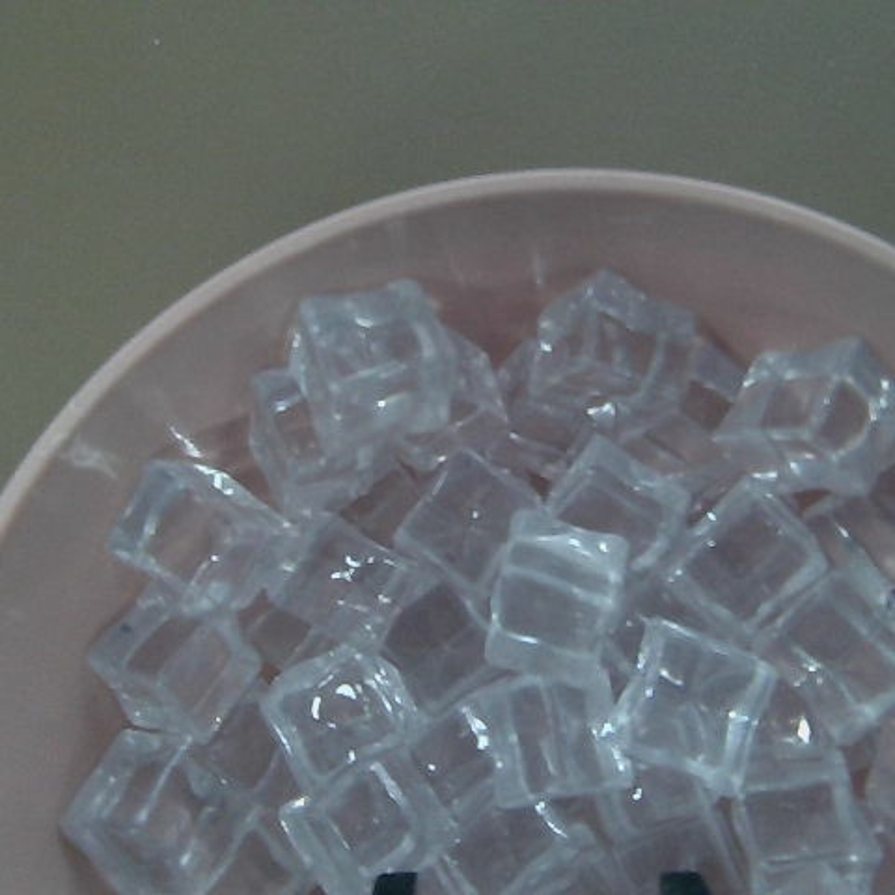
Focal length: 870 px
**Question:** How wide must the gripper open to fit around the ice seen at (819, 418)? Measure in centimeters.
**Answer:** about 2.8cm

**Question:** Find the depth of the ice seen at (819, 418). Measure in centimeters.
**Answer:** about 15.5cm

